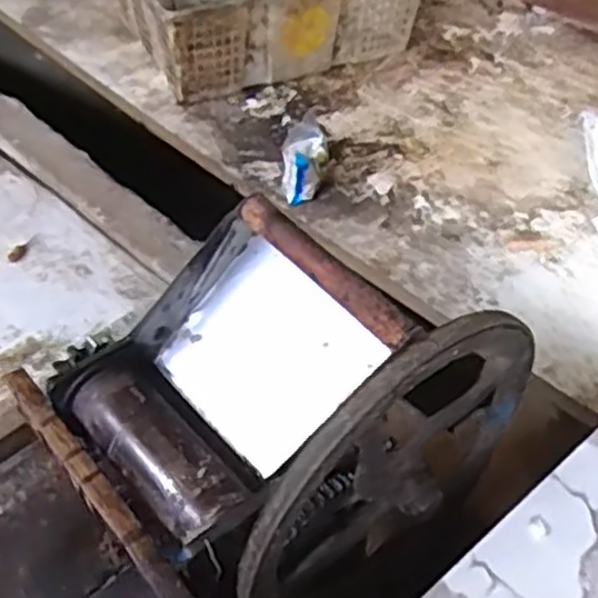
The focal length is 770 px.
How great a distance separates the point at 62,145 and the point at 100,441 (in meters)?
0.78

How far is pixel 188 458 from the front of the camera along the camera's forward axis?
50.8cm

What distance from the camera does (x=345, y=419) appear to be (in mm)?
410

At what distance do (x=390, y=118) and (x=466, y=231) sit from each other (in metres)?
0.28

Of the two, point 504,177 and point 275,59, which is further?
point 275,59

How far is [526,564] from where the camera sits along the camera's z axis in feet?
1.57

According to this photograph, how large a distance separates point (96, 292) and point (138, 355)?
0.43m

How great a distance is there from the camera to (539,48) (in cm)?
138.7

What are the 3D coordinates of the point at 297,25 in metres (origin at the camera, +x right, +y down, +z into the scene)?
(-0.003, -0.425, 1.206)

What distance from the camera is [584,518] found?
501 millimetres

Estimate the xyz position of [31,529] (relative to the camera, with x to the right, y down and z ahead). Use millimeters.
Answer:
(-252, 218, 725)

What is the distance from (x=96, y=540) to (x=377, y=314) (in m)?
0.40

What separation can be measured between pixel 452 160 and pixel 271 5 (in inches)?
14.17

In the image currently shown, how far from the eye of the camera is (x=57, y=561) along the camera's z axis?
70.9 centimetres

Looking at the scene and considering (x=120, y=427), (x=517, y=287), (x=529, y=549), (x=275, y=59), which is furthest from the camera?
(x=275, y=59)

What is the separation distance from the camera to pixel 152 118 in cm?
119.5

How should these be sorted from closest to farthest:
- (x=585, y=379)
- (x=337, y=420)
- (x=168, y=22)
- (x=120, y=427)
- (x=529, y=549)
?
(x=337, y=420), (x=529, y=549), (x=120, y=427), (x=585, y=379), (x=168, y=22)

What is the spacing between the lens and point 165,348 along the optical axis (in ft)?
1.95

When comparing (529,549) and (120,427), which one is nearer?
(529,549)

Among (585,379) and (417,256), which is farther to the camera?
(417,256)

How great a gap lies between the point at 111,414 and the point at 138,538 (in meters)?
0.10

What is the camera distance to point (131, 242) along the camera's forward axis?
1.06 meters

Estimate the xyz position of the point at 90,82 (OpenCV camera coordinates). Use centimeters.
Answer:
(-34.6, -35.9, 128.3)
